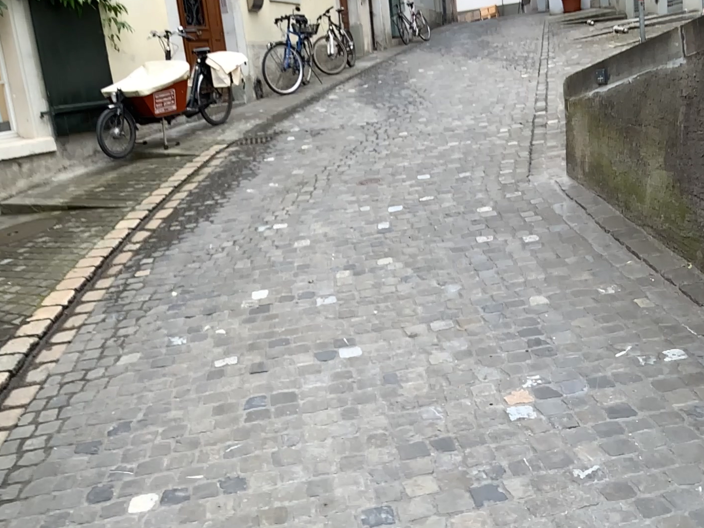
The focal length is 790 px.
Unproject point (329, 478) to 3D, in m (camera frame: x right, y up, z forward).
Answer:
(-0.07, -0.68, 2.55)

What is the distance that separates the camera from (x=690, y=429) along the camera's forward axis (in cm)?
253

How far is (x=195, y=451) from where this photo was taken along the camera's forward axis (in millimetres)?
2813

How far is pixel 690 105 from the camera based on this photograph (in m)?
3.53

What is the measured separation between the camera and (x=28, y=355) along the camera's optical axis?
3.81m

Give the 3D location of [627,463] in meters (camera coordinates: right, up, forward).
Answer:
(0.82, -0.59, 2.41)

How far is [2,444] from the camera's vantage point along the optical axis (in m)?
3.05

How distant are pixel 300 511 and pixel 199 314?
180 centimetres

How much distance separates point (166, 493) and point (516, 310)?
1699 millimetres

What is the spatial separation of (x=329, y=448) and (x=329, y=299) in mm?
1308

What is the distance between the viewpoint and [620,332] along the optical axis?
3173 millimetres

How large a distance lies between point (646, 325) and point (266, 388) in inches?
60.1

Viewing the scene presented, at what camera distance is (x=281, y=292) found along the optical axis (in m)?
4.12

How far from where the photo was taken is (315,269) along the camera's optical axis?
4.35 meters

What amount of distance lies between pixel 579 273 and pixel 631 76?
3.45ft

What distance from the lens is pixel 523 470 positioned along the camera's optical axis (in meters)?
2.44

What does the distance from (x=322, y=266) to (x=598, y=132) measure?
1.74 meters

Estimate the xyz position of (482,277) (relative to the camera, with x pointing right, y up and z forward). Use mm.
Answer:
(635, -64, 3912)
